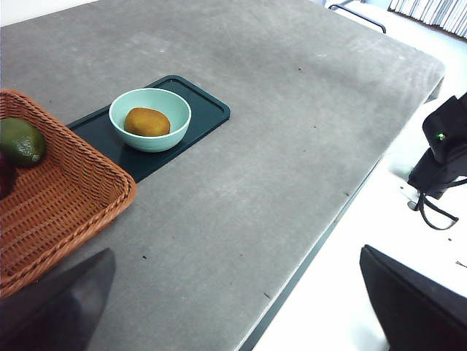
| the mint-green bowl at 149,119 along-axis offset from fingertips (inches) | 15.9 |
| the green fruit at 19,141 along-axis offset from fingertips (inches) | 12.4 |
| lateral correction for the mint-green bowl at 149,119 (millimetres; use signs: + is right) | -138 |
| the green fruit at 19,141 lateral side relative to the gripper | left |
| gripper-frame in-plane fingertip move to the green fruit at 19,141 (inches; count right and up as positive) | [-11.2, -1.5] |
